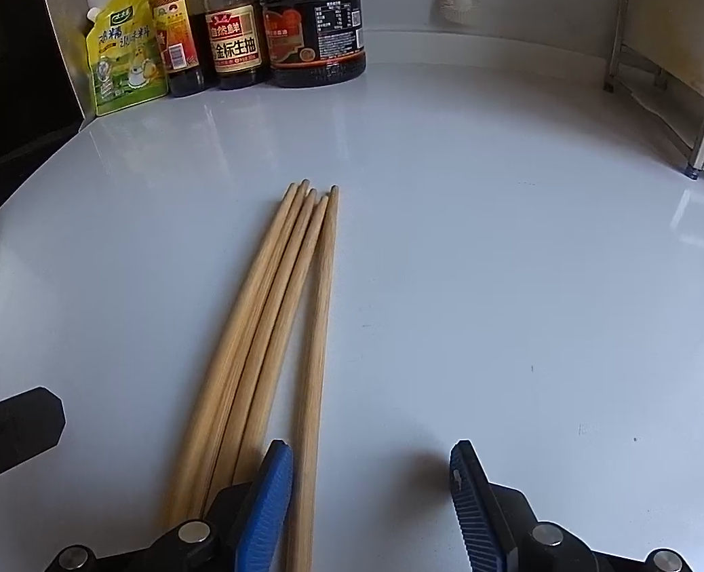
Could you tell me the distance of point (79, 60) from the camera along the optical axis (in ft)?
1.39

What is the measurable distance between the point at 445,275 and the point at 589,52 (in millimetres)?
421

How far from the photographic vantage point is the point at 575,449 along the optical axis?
0.12 metres

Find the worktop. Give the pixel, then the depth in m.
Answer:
[573,301], 0.164 m

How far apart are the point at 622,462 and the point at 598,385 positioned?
32 mm

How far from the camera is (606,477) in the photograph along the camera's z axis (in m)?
0.11

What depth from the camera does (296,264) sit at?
0.617 ft

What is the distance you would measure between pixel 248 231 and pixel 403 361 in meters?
0.12

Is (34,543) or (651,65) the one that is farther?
(651,65)

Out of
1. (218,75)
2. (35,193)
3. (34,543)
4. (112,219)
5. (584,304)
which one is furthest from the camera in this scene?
(218,75)

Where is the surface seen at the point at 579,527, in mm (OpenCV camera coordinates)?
(70, 71, 98)

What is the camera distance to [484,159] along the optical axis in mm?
256

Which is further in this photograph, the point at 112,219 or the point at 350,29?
the point at 350,29

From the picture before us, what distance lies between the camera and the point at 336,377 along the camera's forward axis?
14.7cm

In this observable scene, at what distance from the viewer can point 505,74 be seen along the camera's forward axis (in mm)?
409

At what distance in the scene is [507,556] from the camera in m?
0.06

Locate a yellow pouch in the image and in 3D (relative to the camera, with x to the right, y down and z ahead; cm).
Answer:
(123, 55), at (-30.5, -32.5, 44.1)

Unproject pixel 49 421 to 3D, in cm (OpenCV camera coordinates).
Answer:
(-9.1, 3.5, 9.5)

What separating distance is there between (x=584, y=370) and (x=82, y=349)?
0.726ft
